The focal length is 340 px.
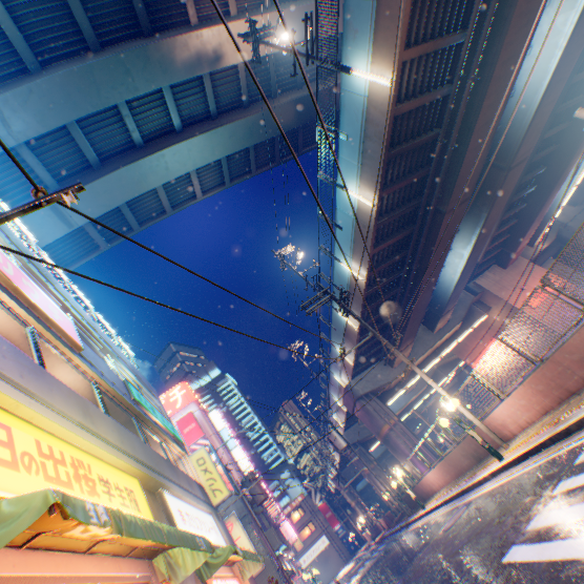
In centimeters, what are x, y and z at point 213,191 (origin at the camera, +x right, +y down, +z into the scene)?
(-645, -829, 2726)

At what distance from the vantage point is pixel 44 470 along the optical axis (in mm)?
4621

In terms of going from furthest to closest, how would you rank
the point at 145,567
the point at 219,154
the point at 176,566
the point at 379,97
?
the point at 219,154, the point at 379,97, the point at 176,566, the point at 145,567

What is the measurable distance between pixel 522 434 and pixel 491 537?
5990 millimetres

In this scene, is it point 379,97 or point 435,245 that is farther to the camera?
point 435,245

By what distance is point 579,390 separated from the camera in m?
9.17

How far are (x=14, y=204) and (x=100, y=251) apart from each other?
5.85 meters

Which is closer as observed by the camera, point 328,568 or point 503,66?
point 503,66

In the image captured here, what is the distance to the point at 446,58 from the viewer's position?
12.4m

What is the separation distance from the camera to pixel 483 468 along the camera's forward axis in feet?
41.0

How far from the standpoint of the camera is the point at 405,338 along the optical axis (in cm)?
2639

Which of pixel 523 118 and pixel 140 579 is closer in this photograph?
pixel 140 579

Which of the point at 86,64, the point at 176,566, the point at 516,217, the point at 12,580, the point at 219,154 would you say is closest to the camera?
the point at 12,580

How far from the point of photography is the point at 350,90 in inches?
503

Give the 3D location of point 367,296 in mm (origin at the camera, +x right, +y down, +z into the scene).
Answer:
(4749, 256, 21486)

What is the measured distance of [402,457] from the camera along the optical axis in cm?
2676

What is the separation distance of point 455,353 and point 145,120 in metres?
40.9

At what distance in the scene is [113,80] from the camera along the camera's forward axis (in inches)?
685

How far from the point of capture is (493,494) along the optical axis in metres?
9.48

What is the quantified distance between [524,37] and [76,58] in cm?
2047

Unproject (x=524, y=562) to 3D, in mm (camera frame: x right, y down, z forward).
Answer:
(3182, 3695, 4779)

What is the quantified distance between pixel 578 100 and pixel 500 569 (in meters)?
29.2

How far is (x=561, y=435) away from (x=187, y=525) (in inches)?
384
